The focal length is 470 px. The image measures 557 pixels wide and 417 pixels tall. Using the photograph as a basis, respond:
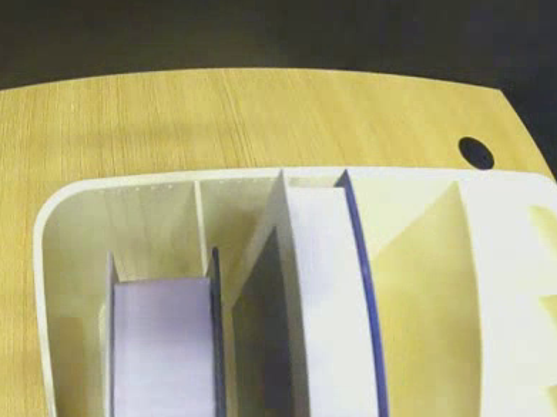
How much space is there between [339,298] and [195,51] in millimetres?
428

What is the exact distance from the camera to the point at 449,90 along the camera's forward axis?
0.642 metres

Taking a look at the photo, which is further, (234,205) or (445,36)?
(445,36)

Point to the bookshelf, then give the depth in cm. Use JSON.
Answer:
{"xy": [507, 340], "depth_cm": 27.7}

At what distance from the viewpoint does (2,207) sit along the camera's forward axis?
0.410m

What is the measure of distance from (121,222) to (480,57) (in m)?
0.538

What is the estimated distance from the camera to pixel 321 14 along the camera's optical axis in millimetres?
465

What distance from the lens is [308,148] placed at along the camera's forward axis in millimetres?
521

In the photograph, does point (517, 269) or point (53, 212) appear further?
point (517, 269)

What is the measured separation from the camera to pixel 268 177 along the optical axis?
26.6 centimetres

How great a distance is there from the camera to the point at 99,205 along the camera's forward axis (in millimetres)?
248

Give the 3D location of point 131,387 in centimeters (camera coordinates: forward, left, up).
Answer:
(12.8, 4.5, -6.4)

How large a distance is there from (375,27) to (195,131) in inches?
10.12

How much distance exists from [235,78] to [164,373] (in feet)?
1.624

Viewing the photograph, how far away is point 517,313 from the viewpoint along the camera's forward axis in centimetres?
28.8

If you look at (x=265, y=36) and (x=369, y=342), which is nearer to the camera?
(x=369, y=342)

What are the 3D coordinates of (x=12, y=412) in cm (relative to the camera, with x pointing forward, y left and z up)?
(30.2, 22.2, -19.4)

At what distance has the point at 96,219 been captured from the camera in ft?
0.848
